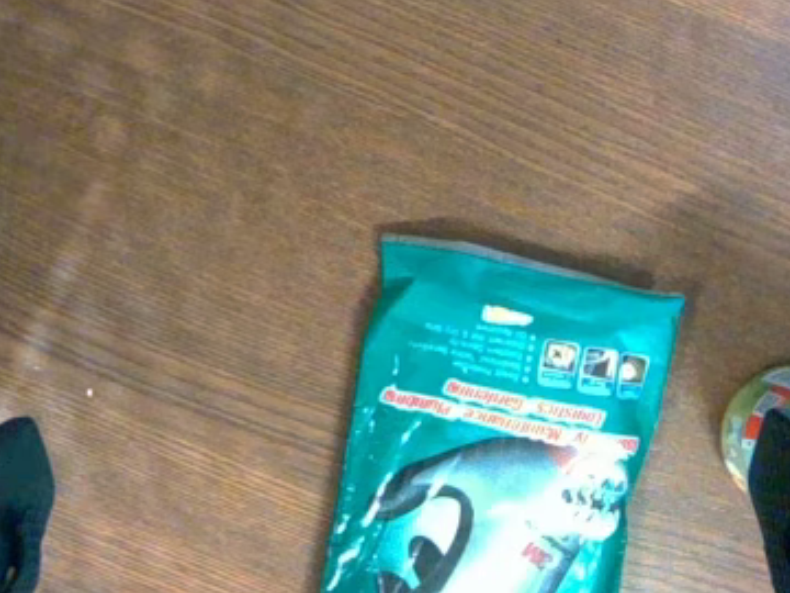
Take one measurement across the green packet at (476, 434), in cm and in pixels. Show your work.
Physical size ≈ 12.9 cm
Edges: (353, 412), (641, 465)
Apparent size = √((641 − 353)² + (465 − 412)²) = 293 px
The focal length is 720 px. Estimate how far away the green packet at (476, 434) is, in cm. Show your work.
Depth = focal length × physical size ÷ apparent size = 720 × 12.9 ÷ 293 = 31.7 cm
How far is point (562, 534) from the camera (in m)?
0.308
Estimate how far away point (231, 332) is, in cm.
33.0
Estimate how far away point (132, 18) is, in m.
0.341
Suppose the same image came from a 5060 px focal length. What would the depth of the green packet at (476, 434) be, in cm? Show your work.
Depth = focal length × physical size ÷ apparent size = 5060 × 12.9 ÷ 293 = 222.8 cm
